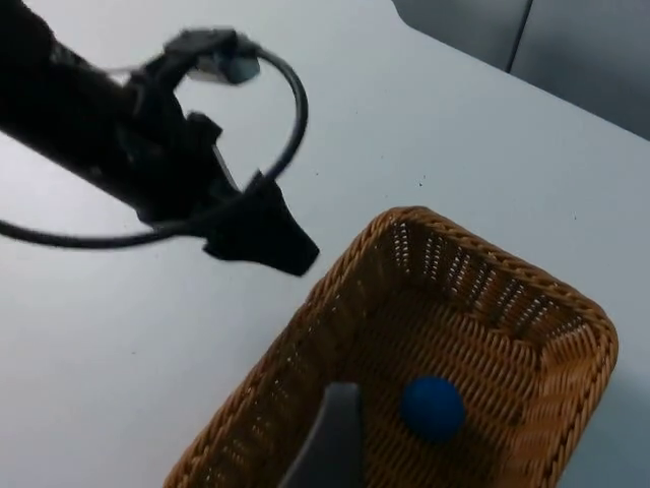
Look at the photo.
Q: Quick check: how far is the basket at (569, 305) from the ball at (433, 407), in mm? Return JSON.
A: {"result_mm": 125}
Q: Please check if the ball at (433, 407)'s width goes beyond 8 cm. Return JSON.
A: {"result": false}
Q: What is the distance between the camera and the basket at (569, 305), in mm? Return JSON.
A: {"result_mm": 453}
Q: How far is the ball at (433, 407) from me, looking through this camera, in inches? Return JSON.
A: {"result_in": 17}
